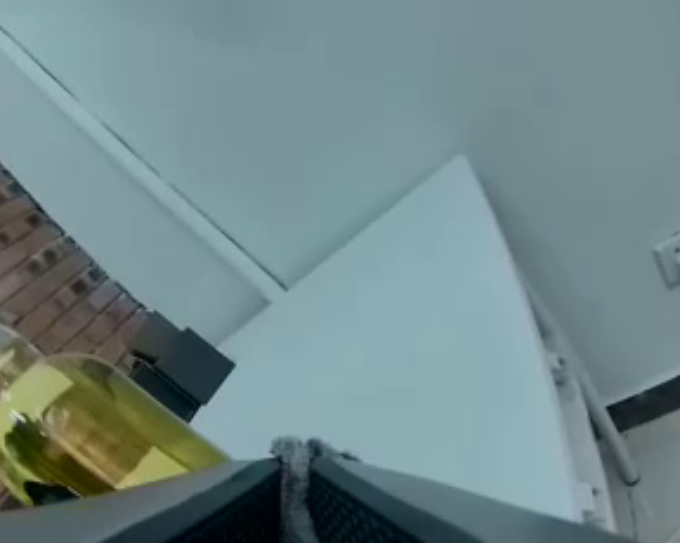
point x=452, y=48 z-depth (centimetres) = 40.0
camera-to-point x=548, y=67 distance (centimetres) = 37.8
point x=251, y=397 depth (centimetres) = 37.9
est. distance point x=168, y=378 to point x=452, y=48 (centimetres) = 59.2
